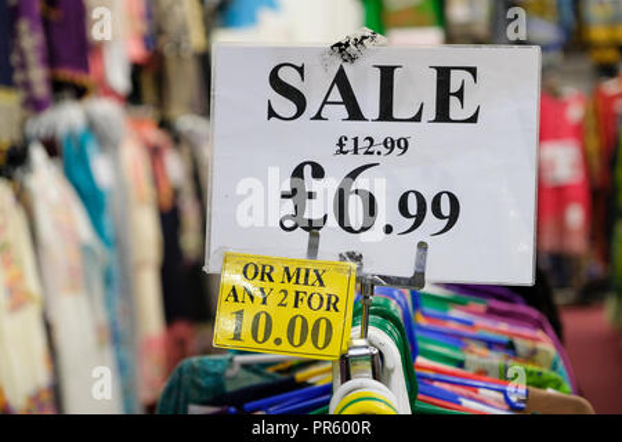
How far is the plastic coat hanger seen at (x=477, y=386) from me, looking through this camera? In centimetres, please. about 131.7 cm
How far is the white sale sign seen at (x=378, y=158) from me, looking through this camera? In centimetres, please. about 114.7 cm
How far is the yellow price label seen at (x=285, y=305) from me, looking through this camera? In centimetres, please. about 111.0 cm
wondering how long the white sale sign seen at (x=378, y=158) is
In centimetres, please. about 32.4 cm
